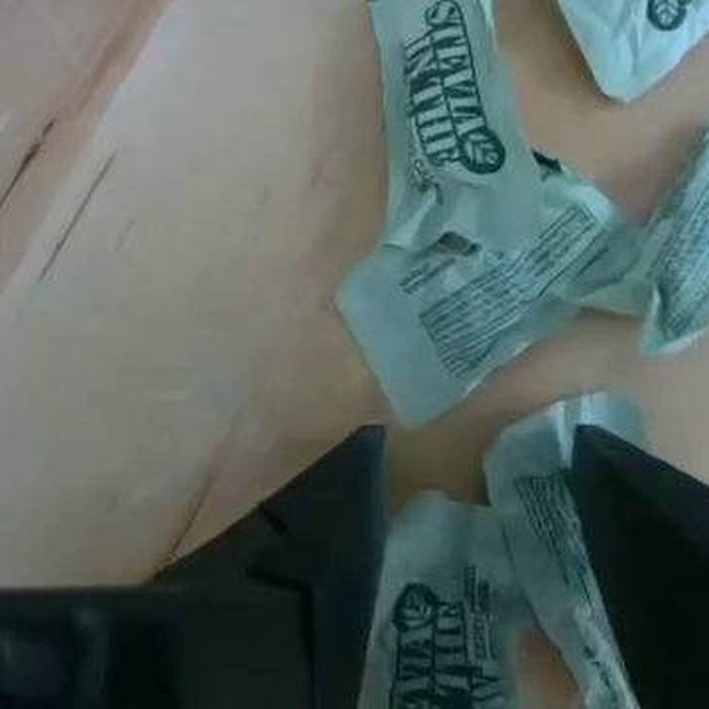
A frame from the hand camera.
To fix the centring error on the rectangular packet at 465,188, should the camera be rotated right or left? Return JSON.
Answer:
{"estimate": "right"}
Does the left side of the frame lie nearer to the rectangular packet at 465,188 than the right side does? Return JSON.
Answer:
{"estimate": "no"}
